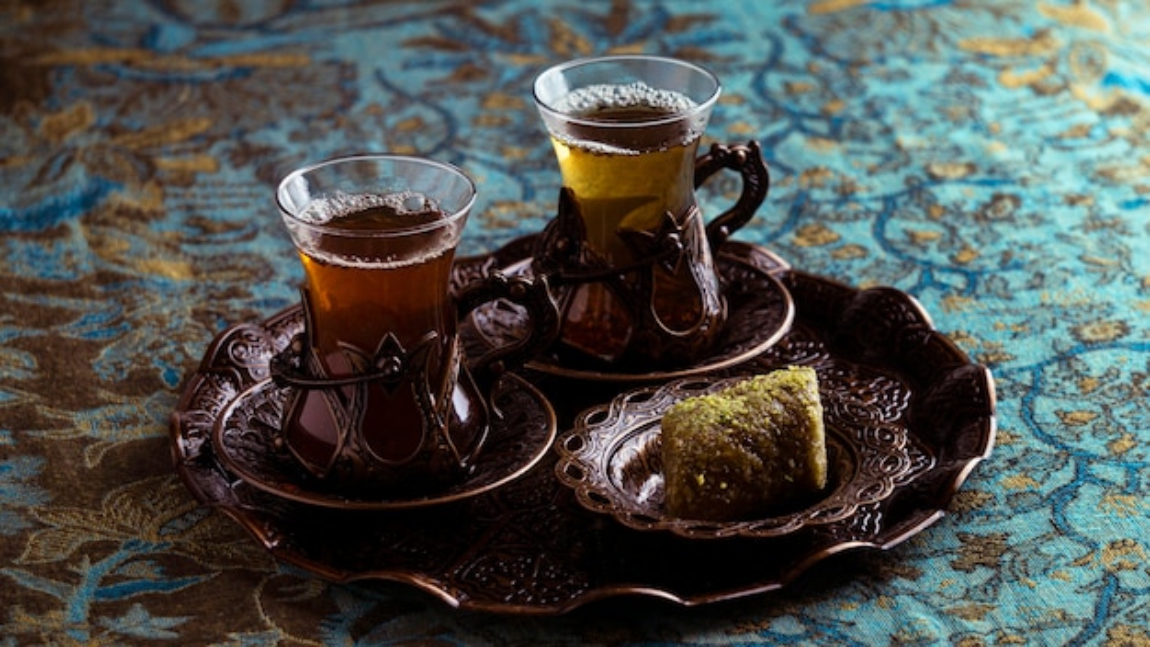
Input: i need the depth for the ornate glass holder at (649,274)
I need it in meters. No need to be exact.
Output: The scene depth at the ornate glass holder at (649,274) is 0.80 m.
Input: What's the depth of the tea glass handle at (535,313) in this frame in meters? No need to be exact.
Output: The tea glass handle at (535,313) has a depth from the camera of 0.75 m.
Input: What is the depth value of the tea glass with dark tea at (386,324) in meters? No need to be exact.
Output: The tea glass with dark tea at (386,324) has a depth from the camera of 0.73 m.
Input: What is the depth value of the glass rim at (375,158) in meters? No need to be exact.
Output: The distance between the lens and the glass rim at (375,158) is 0.76 m.
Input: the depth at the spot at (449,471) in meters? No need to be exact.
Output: The spot at (449,471) lies at roughly 0.74 m from the camera.
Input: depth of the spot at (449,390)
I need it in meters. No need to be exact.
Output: The depth of the spot at (449,390) is 0.74 m.
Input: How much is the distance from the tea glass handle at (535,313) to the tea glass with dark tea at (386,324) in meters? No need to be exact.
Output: The 3D distance between the tea glass handle at (535,313) and the tea glass with dark tea at (386,324) comes to 0.05 m.
